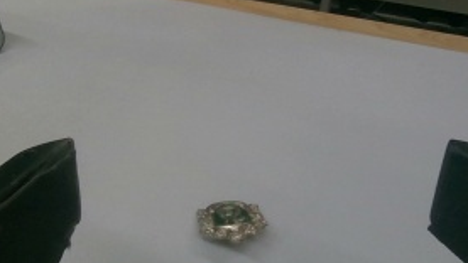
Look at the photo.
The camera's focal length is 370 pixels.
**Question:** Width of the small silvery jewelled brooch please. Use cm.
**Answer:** 3.5 centimetres

